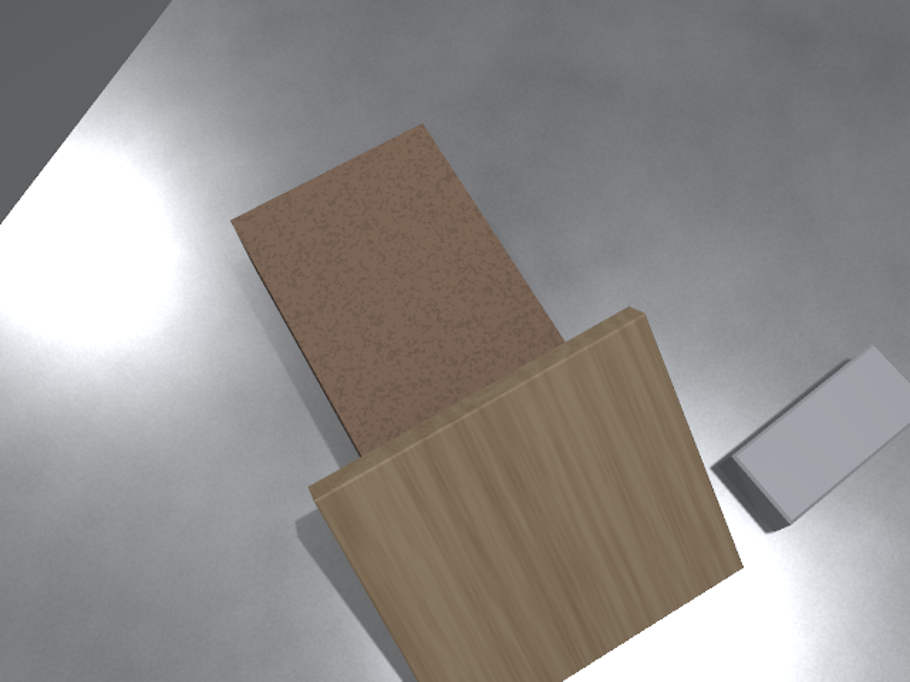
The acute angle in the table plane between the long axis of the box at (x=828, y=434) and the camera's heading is 53°.
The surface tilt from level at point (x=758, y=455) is 0°.
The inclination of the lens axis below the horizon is 71°.
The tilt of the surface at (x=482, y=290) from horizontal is 0°.
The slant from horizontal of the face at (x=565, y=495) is 37°.
